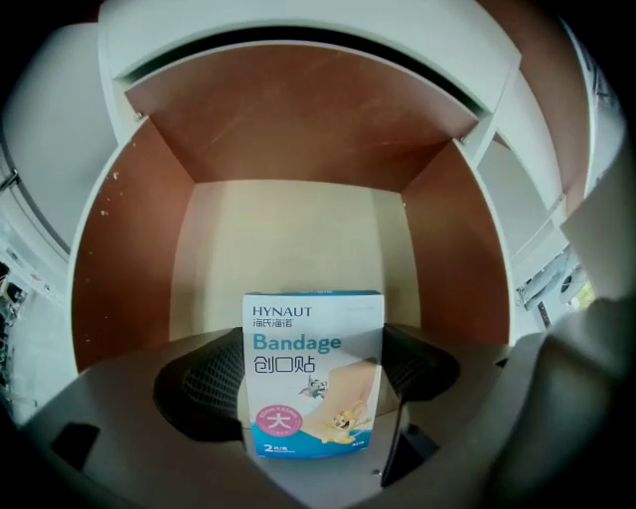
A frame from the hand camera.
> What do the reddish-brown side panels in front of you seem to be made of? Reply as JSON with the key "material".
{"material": "wood"}
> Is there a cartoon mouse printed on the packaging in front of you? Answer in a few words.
Yes, there is.
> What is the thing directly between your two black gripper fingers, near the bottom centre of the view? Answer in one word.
Box
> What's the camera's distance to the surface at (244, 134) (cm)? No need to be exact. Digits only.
10
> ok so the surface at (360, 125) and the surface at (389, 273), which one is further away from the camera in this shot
surface at (389, 273)
